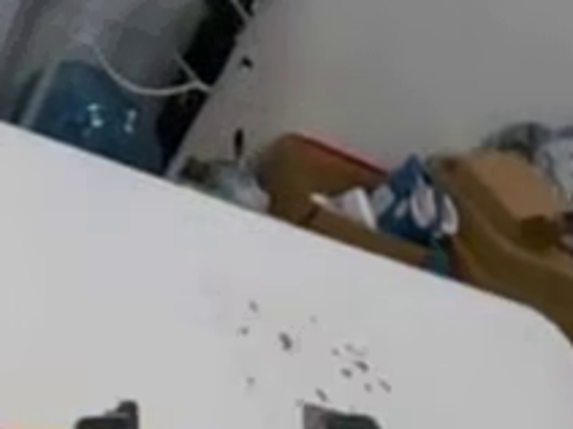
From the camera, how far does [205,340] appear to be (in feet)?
1.57

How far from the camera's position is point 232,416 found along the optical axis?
1.434 feet

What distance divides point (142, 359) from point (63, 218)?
0.367 feet

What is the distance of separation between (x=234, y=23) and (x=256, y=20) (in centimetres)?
15.9

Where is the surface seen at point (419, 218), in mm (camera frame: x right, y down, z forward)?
(313, 10, 2207)

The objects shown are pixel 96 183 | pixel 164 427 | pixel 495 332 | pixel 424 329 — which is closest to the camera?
pixel 164 427

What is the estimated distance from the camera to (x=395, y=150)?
2.52m

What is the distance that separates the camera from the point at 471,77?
8.035 ft

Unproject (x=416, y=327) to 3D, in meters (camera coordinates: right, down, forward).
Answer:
(0.090, 0.080, 0.645)

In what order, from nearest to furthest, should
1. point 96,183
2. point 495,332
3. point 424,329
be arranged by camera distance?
1. point 96,183
2. point 424,329
3. point 495,332

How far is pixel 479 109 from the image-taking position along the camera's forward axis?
2.52 meters

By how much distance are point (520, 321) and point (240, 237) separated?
0.28 metres

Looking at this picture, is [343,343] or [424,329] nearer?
[343,343]

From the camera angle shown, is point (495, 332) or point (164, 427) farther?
point (495, 332)

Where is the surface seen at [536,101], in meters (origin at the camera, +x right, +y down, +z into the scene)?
(0.682, -0.311, 2.567)

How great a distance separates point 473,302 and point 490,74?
1821mm

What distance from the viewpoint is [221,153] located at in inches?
85.21

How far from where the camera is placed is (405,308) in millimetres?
660

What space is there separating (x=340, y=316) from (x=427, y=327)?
90mm

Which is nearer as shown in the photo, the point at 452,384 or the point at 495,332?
the point at 452,384

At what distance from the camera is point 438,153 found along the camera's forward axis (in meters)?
2.56

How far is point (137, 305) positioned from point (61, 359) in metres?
0.08

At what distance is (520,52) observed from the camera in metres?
2.45
